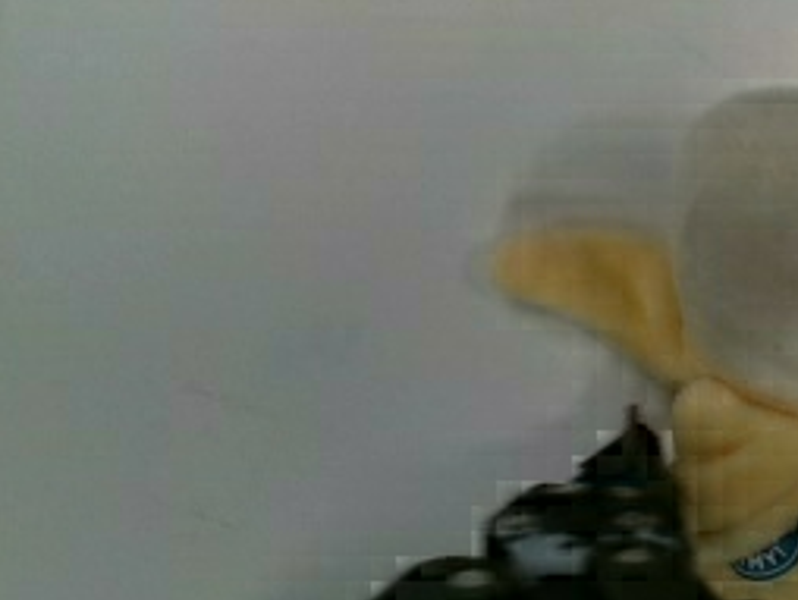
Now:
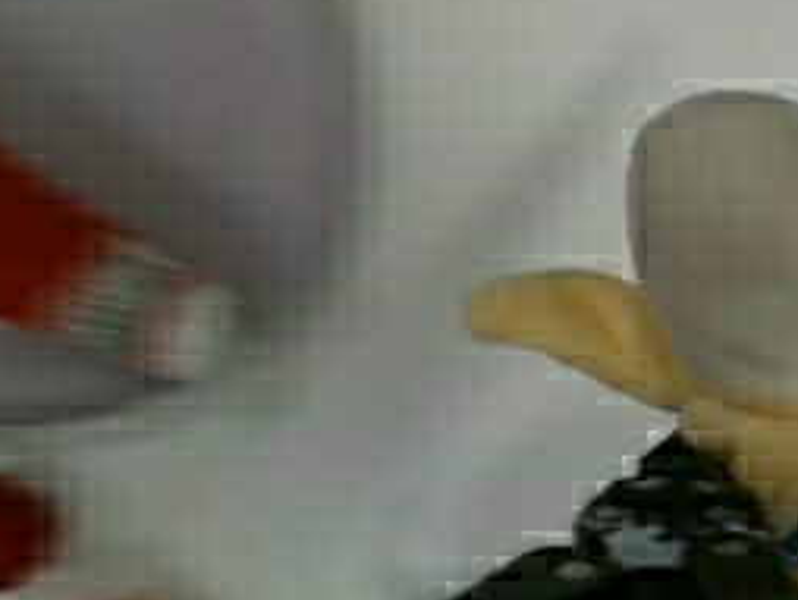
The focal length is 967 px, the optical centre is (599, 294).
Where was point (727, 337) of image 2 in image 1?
moved
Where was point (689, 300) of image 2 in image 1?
moved
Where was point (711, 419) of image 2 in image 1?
moved
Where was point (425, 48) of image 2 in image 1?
out of view
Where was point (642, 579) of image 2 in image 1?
on the gripper
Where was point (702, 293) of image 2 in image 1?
moved
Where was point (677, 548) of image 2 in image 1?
on the gripper
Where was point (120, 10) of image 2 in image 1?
out of view
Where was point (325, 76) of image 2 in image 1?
out of view
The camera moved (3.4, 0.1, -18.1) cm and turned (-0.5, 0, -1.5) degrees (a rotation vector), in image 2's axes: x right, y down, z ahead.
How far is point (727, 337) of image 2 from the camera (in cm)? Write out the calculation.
Match in image 1: it moved, so can't triangulate
Estimated depth ≈ 16.9 cm
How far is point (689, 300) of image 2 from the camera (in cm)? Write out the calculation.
Match in image 1: it moved, so can't triangulate
Estimated depth ≈ 17.3 cm
